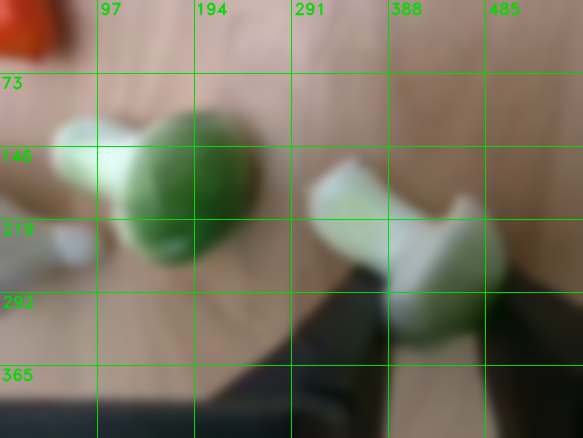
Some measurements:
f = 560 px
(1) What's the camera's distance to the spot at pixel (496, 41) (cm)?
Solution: ~9.7 centimetres
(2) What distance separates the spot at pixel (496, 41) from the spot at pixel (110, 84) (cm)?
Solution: ~7.4 centimetres
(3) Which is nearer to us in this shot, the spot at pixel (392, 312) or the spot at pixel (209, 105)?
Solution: The spot at pixel (392, 312)
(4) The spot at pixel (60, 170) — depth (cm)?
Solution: ~10.9 centimetres
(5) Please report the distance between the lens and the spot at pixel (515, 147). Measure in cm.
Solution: ~10.0 centimetres
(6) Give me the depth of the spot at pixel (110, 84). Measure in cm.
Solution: ~11.2 centimetres
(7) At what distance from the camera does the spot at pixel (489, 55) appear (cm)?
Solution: ~9.7 centimetres
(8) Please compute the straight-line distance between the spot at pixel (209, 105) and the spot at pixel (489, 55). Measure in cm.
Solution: ~5.4 centimetres
